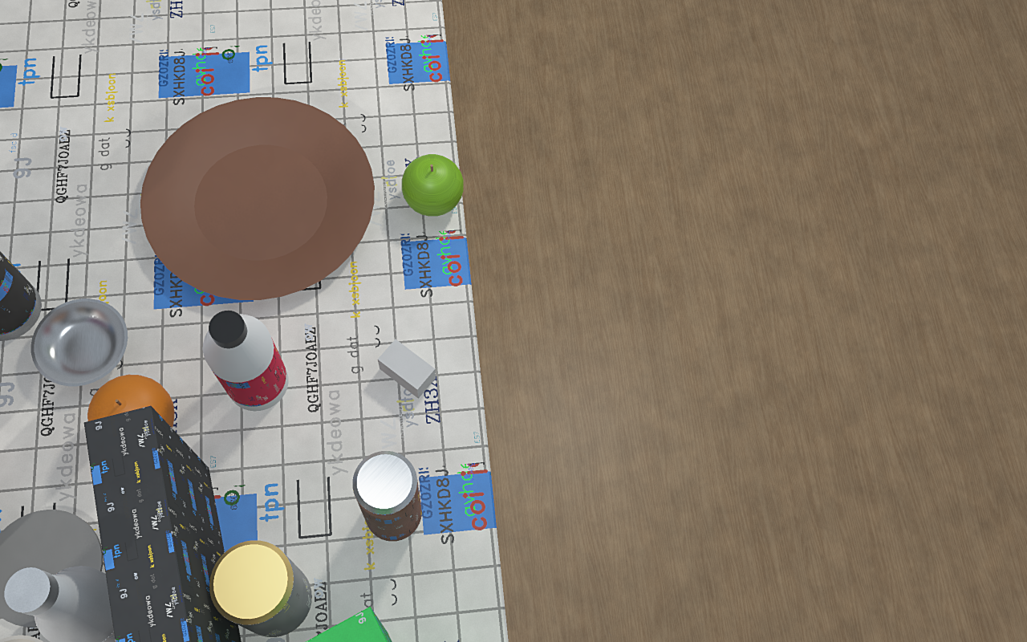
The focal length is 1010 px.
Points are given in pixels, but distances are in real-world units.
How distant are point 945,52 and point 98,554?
2.14 m

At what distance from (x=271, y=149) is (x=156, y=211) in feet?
0.45

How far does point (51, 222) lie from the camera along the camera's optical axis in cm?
104.7

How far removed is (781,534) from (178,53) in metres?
1.36

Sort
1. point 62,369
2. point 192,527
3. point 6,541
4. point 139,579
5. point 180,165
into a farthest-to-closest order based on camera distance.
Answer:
point 180,165 → point 62,369 → point 6,541 → point 192,527 → point 139,579

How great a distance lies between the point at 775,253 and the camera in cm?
212.0

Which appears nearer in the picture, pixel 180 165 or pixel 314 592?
pixel 314 592

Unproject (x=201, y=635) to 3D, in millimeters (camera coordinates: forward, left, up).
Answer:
(753, 232, -233)

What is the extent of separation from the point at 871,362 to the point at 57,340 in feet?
5.15

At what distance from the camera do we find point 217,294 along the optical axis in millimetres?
1007

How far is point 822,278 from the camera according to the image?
6.906 ft

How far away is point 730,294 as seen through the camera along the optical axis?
208.0 centimetres

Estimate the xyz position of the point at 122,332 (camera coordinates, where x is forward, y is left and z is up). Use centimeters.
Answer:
(99.0, 38.2, -1.1)

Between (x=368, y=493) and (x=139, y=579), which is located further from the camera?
(x=368, y=493)

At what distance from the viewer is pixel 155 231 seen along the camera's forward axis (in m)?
1.03

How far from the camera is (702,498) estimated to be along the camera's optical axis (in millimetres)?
1916

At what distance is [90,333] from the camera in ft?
3.28
